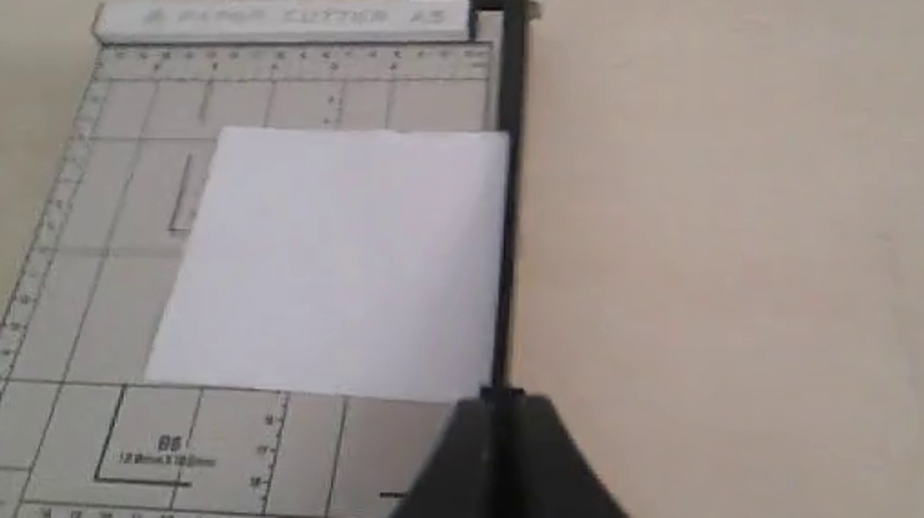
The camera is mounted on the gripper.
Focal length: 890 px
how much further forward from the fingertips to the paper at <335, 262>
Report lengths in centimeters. Estimated 20.0 cm.
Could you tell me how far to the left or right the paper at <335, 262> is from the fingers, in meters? About 0.059 m to the left, I think.
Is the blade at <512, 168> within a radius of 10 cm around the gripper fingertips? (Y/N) N
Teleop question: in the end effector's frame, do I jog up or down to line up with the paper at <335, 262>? In the gripper frame, pointing straight at the paper at <335, 262> requires the gripper to move down.
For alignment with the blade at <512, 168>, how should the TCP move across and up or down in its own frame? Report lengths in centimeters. Shift 0.6 cm to the right and 2.7 cm down.
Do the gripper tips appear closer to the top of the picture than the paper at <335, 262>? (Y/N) N.
